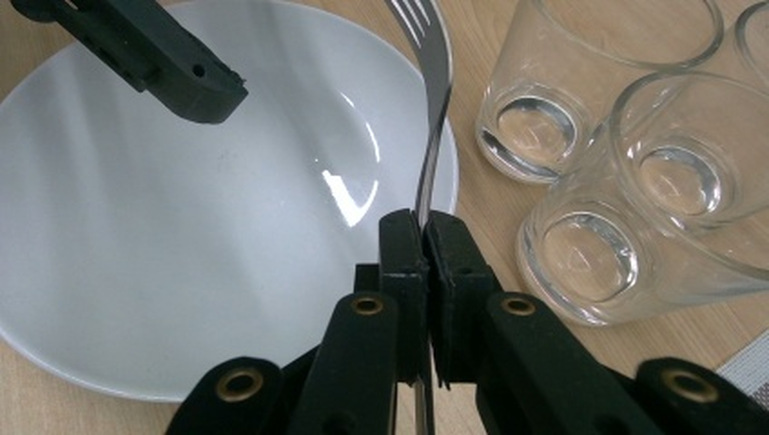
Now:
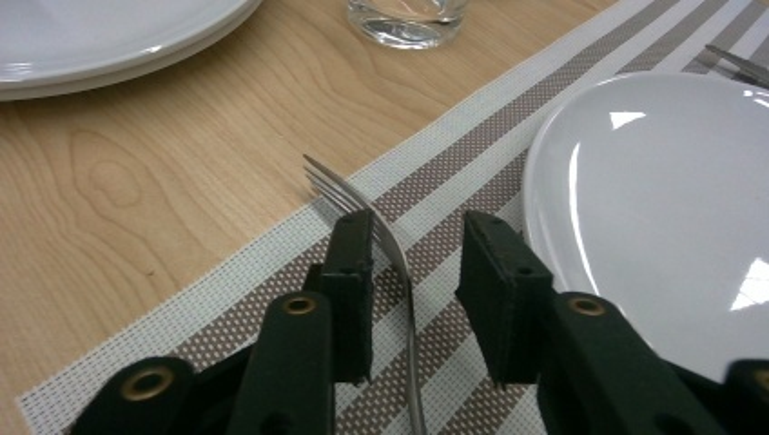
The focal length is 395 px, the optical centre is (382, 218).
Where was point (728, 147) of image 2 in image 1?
out of view
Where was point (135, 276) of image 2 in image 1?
out of view
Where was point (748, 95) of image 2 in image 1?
out of view
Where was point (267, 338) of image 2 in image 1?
on the gripper
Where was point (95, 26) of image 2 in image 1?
[260, 255]
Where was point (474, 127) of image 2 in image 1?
out of view
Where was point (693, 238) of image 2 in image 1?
out of view
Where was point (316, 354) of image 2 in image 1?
on the gripper
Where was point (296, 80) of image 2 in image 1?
hidden
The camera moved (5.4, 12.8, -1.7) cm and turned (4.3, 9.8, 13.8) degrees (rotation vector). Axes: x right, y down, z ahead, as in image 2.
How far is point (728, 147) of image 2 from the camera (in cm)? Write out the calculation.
In image 1: out of view, so can't triangulate
Estimated depth ≈ 17.9 cm
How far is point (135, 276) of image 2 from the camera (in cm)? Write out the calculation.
In image 1: out of view, so can't triangulate
Estimated depth ≈ 12.2 cm
